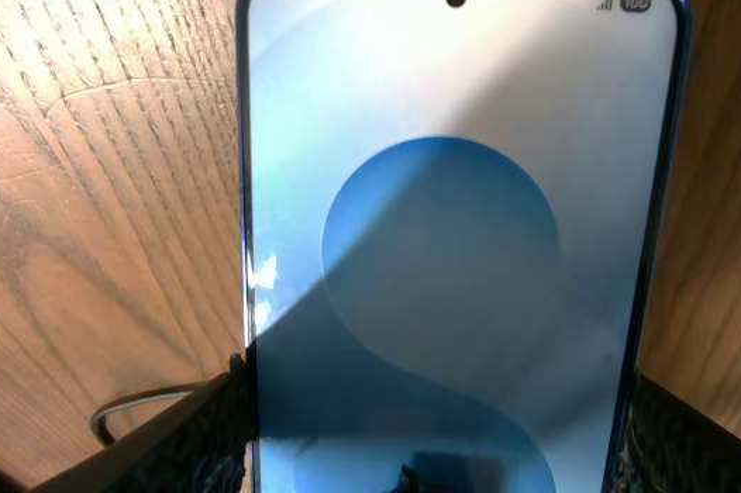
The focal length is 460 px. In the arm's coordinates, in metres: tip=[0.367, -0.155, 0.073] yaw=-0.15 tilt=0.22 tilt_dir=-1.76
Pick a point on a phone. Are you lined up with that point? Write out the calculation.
Phone: pixel (461, 107)
Spot straight below the gripper: (429, 401)
Offset right in the picture ≈ 0.004 m
Offset up in the picture ≈ 0.057 m
Picture right, in the arm's axes = (cos(yaw), sin(yaw)) = (cos(-0.15), sin(-0.15)) = (0.989, -0.149)
Picture up, in the arm's axes = (-sin(yaw), cos(yaw)) = (0.149, 0.989)
Move = offset right × picture right + offset up × picture up = 0.004 × (0.989, -0.149) + 0.057 × (0.149, 0.989) = (0.012, 0.056) m
New position = tip + move = (0.367, -0.155) + (0.012, 0.056) = (0.379, -0.099) m
Distance to move = √(0.012² + 0.056²) = 0.057 m
Lined up (within 0.02 m)? 0.057 ≥ 0.02, so no
